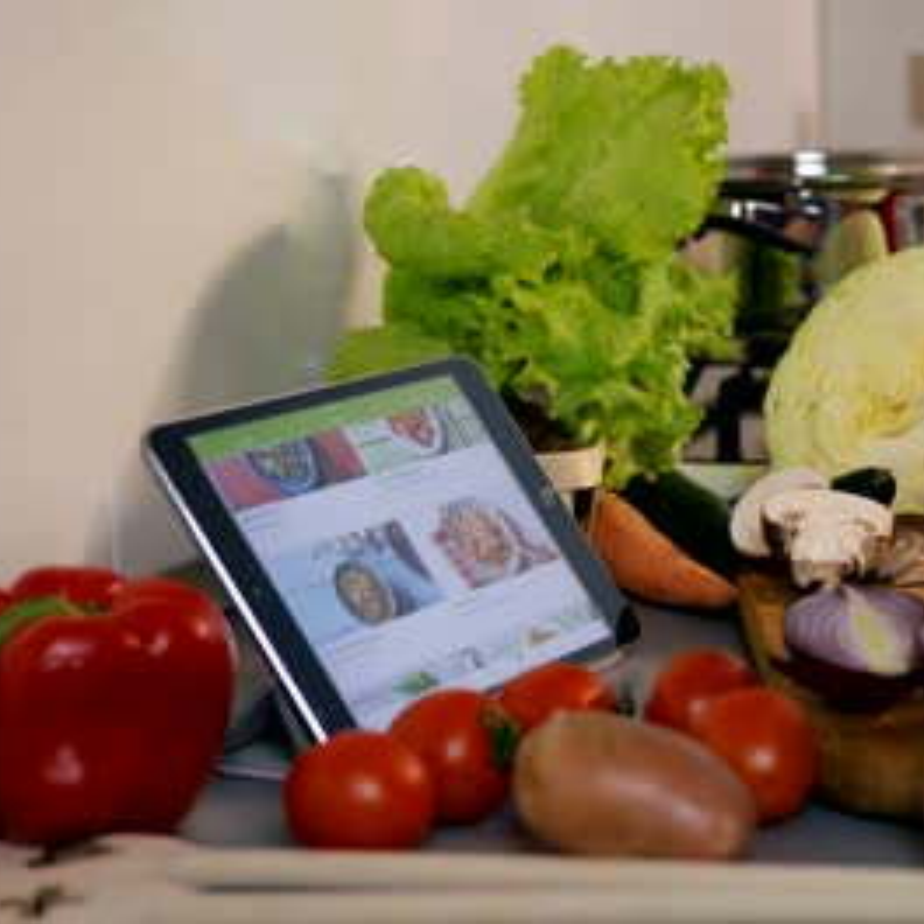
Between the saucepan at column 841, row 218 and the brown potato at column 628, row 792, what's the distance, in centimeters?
85.0 centimeters

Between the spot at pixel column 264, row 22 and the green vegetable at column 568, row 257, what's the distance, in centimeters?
20.7 centimeters

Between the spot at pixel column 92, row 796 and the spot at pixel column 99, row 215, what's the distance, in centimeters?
35.6 centimeters

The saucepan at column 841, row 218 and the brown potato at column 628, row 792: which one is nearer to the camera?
the brown potato

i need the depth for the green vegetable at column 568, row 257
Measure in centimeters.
146.2 centimeters

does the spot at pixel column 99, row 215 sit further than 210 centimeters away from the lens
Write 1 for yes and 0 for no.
0

